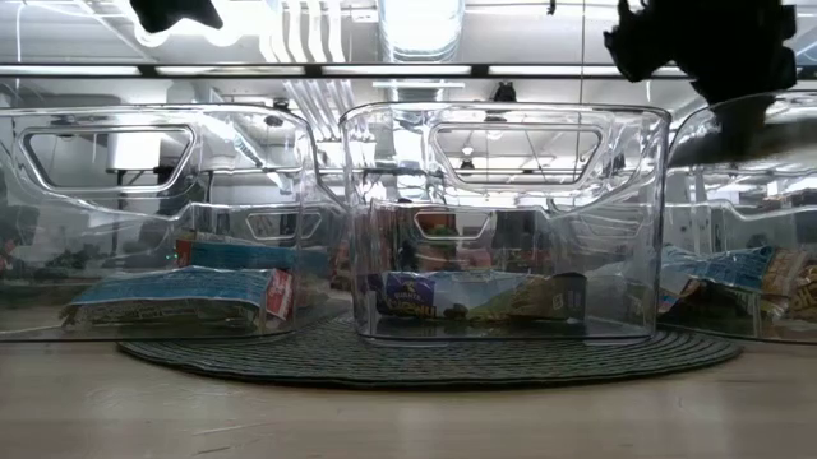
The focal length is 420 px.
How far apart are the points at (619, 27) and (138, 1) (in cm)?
51.8
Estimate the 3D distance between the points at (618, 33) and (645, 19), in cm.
1.9
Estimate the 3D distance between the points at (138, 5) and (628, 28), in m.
0.52
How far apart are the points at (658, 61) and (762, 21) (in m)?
0.10
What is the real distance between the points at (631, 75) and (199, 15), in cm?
44.6
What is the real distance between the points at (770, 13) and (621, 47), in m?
0.09
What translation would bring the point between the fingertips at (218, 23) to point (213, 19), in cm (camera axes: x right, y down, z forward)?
-0.3, -0.1, -0.7
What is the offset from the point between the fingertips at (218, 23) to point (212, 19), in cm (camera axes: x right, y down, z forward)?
-0.4, 0.0, -0.8
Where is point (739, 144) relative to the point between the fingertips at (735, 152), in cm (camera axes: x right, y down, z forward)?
-0.6, -0.3, -1.1
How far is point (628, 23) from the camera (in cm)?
31.8
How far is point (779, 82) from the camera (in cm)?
29.5
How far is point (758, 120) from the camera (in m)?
0.30
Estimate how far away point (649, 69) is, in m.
0.36
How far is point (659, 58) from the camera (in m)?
0.35
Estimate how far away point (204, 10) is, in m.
0.45
